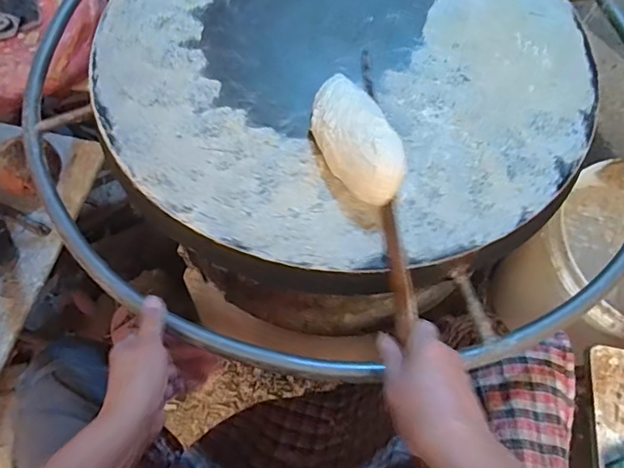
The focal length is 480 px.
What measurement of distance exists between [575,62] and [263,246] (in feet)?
1.536

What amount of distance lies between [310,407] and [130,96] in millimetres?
560

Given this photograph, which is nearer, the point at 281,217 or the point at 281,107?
the point at 281,217

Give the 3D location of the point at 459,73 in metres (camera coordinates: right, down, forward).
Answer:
(0.185, -0.201, 0.589)

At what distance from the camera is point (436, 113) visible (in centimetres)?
56.3

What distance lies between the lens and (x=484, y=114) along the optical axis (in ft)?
1.854

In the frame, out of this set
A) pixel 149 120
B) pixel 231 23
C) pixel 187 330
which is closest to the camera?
pixel 187 330

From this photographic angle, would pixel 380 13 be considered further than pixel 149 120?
Yes

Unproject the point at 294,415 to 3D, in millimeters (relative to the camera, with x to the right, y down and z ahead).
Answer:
(-28, 288, 806)

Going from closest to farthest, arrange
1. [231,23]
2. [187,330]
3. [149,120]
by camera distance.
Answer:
[187,330] → [149,120] → [231,23]

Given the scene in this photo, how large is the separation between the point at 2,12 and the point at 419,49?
670 millimetres

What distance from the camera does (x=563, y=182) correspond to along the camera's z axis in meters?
0.532

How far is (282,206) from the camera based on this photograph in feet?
1.676

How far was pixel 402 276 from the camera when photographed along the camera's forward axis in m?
0.451

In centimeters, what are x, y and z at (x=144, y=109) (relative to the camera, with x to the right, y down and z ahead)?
(-19.8, -14.8, 56.0)

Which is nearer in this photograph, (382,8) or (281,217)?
(281,217)

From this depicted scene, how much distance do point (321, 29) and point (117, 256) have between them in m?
0.907

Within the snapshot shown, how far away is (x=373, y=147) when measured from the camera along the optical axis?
477mm

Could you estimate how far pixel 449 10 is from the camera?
2.091ft

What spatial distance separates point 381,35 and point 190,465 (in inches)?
23.14

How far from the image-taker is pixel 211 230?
0.497 metres

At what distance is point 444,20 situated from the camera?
62.9cm

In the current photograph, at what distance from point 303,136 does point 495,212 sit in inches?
8.85
